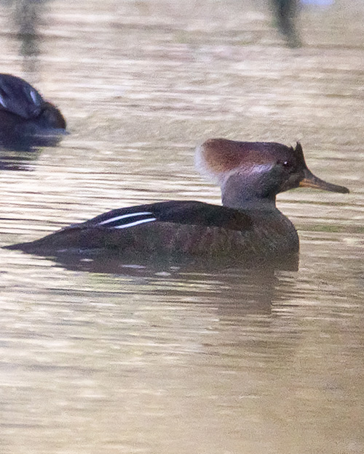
The duck at x=202, y=219 — depth? 1.39 m
